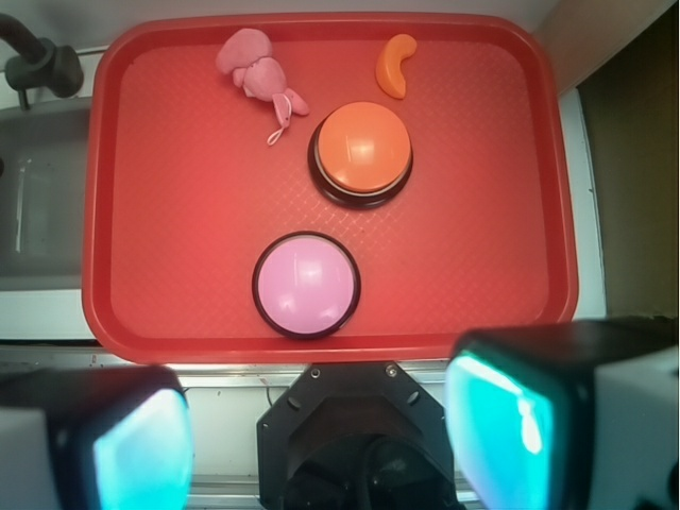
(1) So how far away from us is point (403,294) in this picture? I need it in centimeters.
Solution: 28.9 centimeters
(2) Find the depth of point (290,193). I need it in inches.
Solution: 11.6 inches
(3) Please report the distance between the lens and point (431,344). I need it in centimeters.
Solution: 27.5 centimeters
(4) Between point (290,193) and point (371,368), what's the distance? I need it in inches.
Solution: 6.1 inches
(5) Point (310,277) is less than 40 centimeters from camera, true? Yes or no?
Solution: Yes
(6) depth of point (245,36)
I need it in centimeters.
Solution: 28.7 centimeters
